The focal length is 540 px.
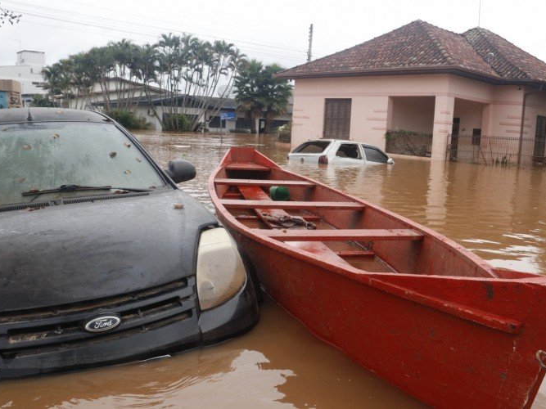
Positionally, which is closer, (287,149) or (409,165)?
(409,165)

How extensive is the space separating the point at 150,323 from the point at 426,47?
23.1m

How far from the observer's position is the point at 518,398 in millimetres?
2292

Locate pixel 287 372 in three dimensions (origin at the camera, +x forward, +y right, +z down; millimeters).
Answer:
(3052, 84, 952)

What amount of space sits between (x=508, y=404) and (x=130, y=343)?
1.80 metres

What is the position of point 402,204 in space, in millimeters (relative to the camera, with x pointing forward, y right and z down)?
(9573, 2312, 7)

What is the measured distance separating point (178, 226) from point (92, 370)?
36.1 inches

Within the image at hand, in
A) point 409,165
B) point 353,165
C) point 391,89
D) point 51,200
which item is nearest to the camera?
point 51,200

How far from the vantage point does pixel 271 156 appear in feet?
70.7

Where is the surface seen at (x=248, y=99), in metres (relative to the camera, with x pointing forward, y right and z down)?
(49.00, -2.22, -9.54)

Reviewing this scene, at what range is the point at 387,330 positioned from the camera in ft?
9.08

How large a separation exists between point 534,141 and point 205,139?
63.1 feet

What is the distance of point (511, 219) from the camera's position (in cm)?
837

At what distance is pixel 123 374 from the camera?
109 inches

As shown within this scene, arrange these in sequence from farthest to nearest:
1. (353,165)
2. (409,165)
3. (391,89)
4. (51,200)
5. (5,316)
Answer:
(391,89) → (409,165) → (353,165) → (51,200) → (5,316)

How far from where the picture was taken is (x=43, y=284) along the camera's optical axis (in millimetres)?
2631

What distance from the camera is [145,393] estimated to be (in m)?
2.67

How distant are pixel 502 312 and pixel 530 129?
25.2m

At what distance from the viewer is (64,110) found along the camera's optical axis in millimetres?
4572

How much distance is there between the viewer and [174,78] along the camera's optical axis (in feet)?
173

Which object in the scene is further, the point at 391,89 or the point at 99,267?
the point at 391,89

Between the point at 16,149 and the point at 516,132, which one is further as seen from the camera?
the point at 516,132

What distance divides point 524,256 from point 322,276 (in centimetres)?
375
